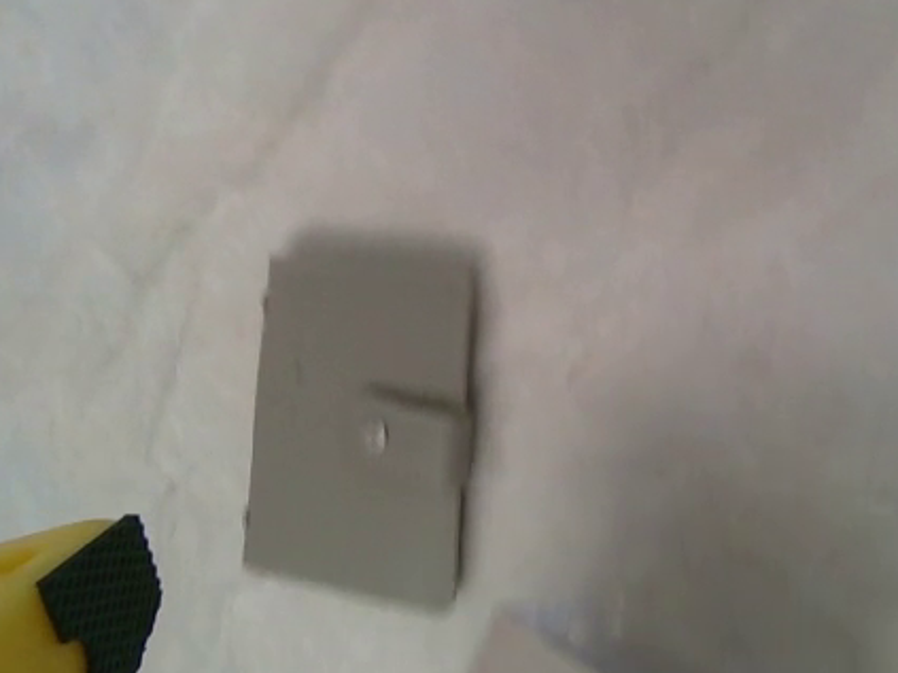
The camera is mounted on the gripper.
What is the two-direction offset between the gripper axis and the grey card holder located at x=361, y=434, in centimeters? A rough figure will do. left by 6 cm, then down by 10 cm
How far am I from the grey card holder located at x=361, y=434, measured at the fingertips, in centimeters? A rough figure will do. 18 cm
